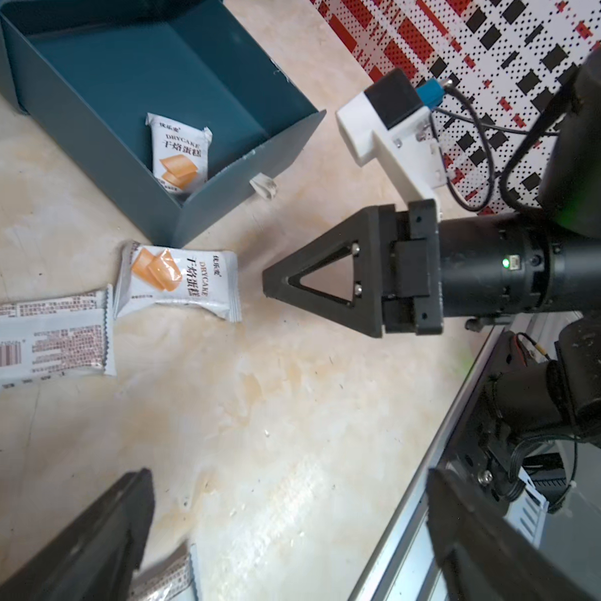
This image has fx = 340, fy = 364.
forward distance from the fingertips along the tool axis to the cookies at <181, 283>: 14.9cm.
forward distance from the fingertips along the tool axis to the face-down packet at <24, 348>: 8.6cm.
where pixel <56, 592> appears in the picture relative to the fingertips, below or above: Below.
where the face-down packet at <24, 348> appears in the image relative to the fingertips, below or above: Above.
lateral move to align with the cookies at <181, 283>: 7.3cm to the left.
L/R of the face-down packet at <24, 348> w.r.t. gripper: Left.
